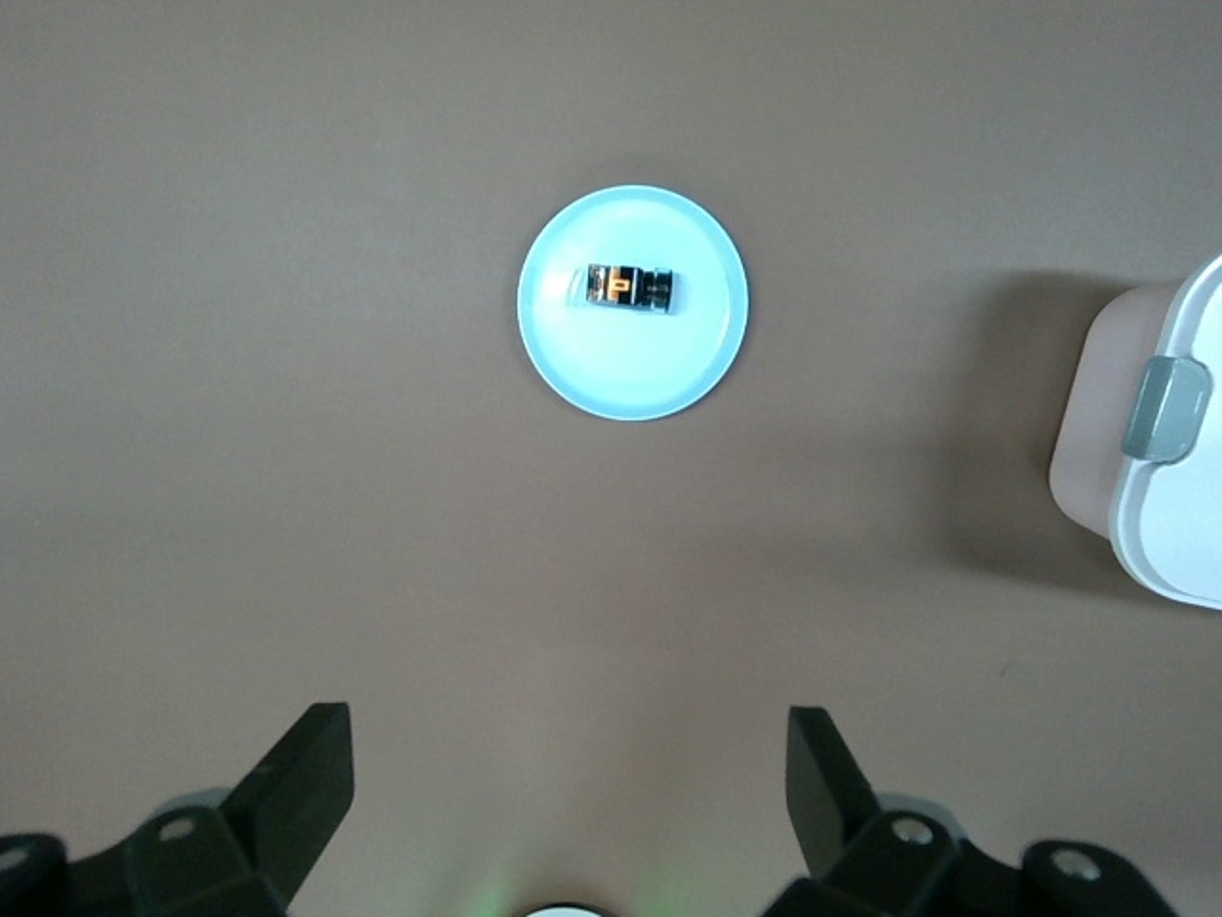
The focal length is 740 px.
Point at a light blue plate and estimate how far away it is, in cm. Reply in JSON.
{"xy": [625, 363], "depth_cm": 61.2}
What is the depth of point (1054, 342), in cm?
60.0
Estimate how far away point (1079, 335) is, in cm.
59.8
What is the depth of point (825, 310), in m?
0.605
